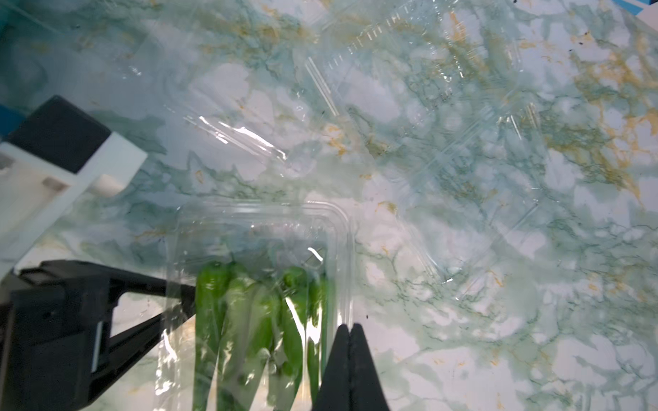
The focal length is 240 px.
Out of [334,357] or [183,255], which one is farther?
[183,255]

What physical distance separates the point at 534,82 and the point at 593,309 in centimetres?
26.4

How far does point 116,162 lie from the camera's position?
0.147 m

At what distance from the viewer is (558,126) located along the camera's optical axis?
27.8 centimetres

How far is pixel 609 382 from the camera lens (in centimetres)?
27.3

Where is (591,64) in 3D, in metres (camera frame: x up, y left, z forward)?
(0.167, -0.335, 0.287)

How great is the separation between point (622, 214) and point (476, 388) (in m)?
0.275

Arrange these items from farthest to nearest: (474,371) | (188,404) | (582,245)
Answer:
(582,245) > (474,371) > (188,404)

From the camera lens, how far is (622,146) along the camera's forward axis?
0.288m

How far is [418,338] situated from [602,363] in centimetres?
23.9

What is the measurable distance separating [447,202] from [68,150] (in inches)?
11.54

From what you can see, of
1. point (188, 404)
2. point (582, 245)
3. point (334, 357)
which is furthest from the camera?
point (582, 245)

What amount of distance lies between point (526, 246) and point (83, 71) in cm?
47.2

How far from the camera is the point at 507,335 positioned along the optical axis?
26.0 centimetres

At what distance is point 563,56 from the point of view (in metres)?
0.282

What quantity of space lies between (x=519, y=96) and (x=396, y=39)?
161mm

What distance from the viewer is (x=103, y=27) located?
0.224 meters

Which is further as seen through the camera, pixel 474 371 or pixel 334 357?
pixel 474 371

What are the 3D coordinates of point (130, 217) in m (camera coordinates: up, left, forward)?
(-0.010, 0.175, 0.220)

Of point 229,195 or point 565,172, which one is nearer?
point 229,195

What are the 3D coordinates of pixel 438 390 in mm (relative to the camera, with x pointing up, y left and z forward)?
(-180, -115, 248)

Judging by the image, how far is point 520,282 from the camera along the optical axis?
26.4 centimetres

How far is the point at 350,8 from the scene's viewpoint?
0.825 feet
